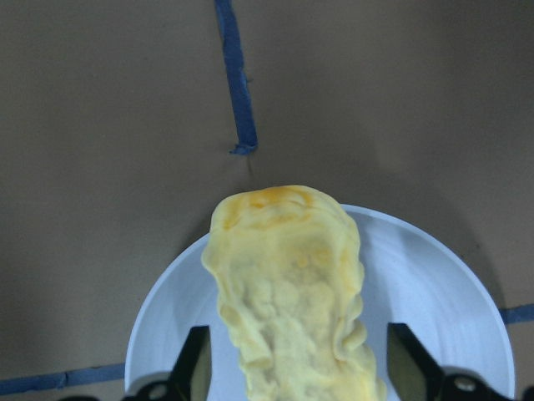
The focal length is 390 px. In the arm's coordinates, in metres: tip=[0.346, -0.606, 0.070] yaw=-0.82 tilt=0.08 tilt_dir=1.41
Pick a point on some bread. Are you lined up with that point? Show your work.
Bread: at (280, 254)
Where the gripper would land: (297, 339)
Gap right in the image ≈ -0.007 m
Gap up in the image ≈ 0.035 m
Image right, in the arm's axes = (cos(yaw), sin(yaw)) = (cos(-0.82), sin(-0.82)) = (0.682, -0.731)
Image up, in the arm's axes = (-sin(yaw), cos(yaw)) = (0.731, 0.682)
Move = gap right × image right + gap up × image up = -0.007 × (0.682, -0.731) + 0.035 × (0.731, 0.682) = (0.021, 0.029) m
Goal = tip + move = (0.346, -0.606) + (0.021, 0.029) = (0.367, -0.577) m
Distance to move = √(0.021² + 0.029²) = 0.036 m
Lined up (within 0.02 m)? 0.036 ≥ 0.02, so no
